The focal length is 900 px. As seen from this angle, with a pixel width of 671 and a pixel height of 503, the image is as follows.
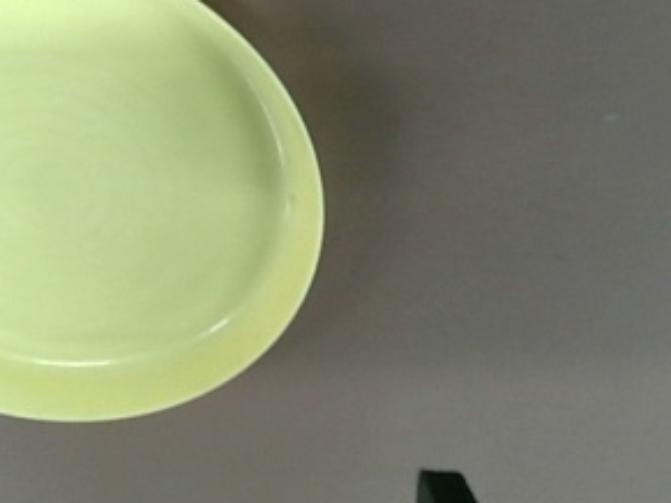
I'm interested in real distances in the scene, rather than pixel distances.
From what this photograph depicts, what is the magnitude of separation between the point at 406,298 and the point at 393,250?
0.89 inches

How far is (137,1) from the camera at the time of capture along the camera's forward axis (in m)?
0.25

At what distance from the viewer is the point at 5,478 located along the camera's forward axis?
15.06 inches

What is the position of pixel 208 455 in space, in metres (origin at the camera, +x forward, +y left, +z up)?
(0.378, 0.054, -0.085)

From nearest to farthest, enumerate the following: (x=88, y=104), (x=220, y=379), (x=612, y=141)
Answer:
(x=88, y=104), (x=612, y=141), (x=220, y=379)

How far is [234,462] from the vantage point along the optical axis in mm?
381

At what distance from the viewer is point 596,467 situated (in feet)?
1.27

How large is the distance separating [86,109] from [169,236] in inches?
2.15

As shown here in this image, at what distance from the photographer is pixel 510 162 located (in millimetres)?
299

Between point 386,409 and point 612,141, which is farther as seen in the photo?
point 386,409

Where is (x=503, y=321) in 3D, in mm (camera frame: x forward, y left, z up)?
(340, -60, -25)

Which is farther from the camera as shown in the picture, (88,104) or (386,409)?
(386,409)

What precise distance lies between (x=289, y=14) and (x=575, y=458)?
0.734ft

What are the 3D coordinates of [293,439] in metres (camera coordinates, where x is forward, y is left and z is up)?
(0.373, 0.018, -0.076)

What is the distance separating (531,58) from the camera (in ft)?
0.91

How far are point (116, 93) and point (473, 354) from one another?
166 mm

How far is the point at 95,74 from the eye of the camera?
269 mm

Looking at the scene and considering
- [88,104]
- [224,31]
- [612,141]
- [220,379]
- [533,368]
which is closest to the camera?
[224,31]

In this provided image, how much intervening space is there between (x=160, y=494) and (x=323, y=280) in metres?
0.14

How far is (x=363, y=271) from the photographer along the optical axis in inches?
12.73

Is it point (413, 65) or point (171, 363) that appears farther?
point (171, 363)

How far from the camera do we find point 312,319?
0.34m

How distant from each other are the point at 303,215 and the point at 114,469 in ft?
0.52
